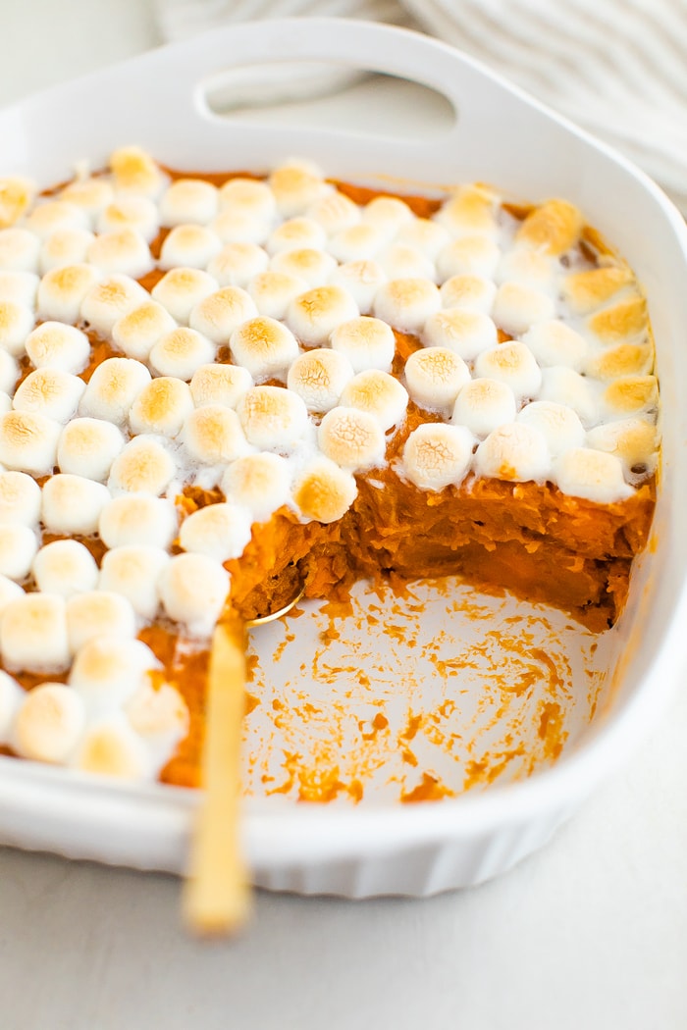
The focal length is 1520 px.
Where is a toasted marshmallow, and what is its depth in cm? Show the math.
Position in the image: (109, 672)
Edge pixels: (79, 695), (145, 643)
Span in the image = sqrt((145 - 79)^2 + (695 - 643)^2) = 84 px
Actual span ≈ 1.5 cm
Distance from the camera = focal length * actual span / span in the image = 1520 * 1.5 / 84 = 27.1 cm
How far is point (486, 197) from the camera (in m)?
0.369
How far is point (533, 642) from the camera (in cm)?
32.9
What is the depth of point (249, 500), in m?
0.302
